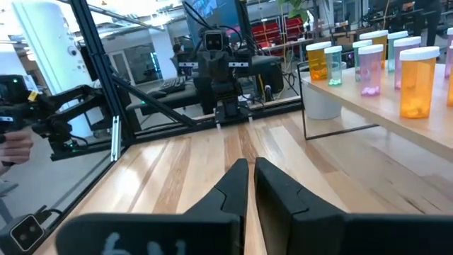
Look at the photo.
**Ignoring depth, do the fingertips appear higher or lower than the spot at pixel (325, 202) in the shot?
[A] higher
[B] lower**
[A]

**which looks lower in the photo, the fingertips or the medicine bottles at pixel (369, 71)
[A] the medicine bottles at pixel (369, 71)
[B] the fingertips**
[B]

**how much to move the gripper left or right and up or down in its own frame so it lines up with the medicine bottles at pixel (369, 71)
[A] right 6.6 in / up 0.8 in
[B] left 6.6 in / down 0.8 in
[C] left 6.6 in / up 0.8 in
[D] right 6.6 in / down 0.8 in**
[A]

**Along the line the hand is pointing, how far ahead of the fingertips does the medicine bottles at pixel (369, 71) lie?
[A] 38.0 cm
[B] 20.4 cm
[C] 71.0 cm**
[B]

